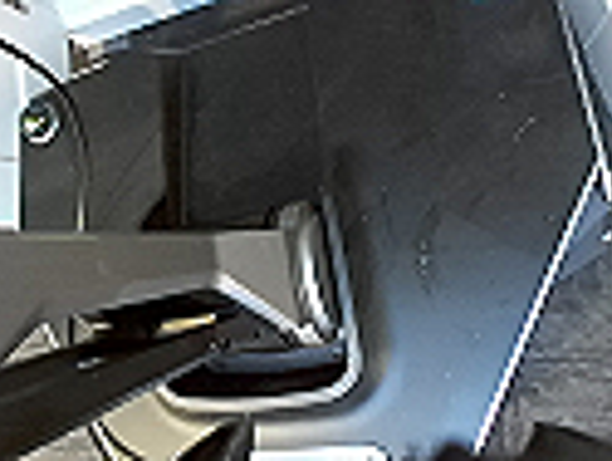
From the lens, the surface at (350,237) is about 40.8 cm away.
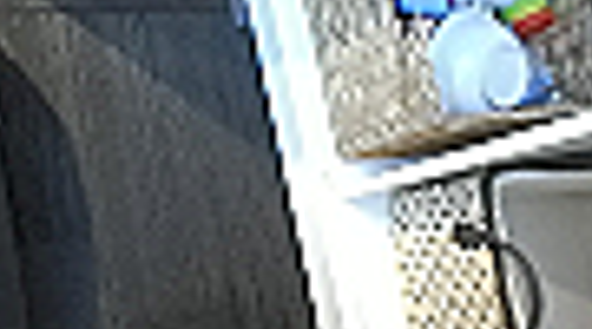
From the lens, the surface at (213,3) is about 89.6 cm away.
